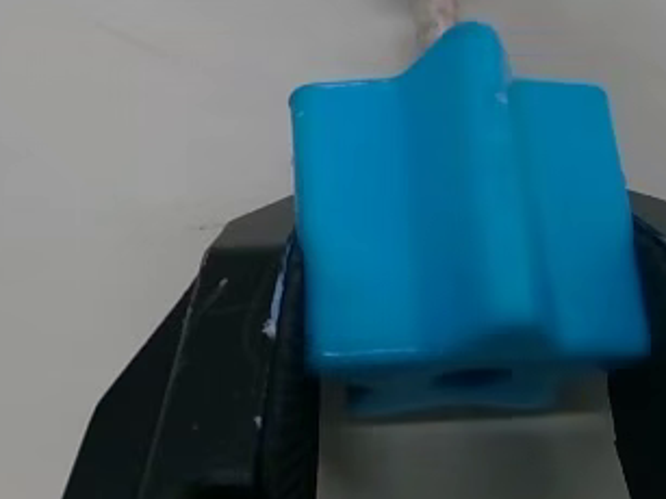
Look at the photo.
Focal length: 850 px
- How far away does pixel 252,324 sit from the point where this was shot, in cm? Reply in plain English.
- The camera is separated from pixel 252,324 by 6.8cm.
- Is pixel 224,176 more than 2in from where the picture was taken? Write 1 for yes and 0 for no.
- 1
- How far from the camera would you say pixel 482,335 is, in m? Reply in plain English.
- The depth of pixel 482,335 is 0.069m.
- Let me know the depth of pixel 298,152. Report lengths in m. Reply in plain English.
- Seen from the camera, pixel 298,152 lies at a depth of 0.082m.
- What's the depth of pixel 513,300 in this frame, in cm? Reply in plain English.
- The camera sees pixel 513,300 at a depth of 6.8cm.
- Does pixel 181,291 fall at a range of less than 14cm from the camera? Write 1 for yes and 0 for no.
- 1
